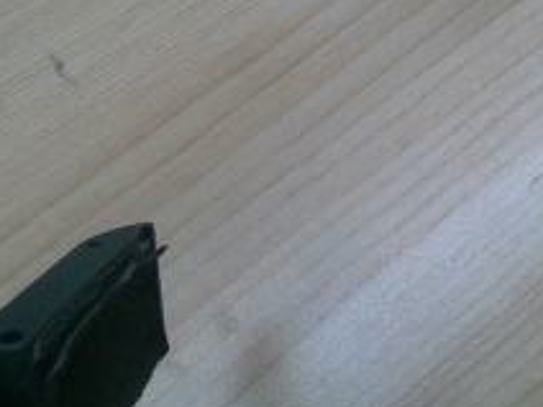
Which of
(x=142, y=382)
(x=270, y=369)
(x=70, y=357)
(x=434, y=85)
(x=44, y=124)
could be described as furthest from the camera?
(x=44, y=124)

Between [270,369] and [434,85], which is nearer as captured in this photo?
[270,369]

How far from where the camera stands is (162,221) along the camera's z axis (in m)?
0.153

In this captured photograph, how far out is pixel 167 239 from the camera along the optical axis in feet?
0.495

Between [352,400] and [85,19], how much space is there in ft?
0.477

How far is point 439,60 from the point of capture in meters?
0.156

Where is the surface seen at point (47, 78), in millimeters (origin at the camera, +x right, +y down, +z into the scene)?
(-69, -39, 181)

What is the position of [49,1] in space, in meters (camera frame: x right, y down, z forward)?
(-0.073, -0.067, 0.194)

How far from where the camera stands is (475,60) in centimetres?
15.4

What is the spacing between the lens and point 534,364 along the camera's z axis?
0.392 ft

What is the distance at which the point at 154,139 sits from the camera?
16.4 cm

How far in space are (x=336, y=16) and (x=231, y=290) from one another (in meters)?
0.089

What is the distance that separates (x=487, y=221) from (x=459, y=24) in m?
0.063

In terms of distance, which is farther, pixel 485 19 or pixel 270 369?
pixel 485 19

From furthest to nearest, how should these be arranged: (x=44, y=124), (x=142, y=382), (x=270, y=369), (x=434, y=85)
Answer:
1. (x=44, y=124)
2. (x=434, y=85)
3. (x=270, y=369)
4. (x=142, y=382)

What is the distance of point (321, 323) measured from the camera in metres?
0.133

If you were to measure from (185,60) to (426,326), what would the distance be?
0.106 meters

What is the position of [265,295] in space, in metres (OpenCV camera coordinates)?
(-0.001, 0.023, 0.139)

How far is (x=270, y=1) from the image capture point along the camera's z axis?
177 mm

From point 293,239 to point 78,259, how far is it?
0.223ft

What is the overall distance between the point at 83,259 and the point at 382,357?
74 mm

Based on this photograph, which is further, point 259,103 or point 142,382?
point 259,103

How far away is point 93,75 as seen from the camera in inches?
7.01
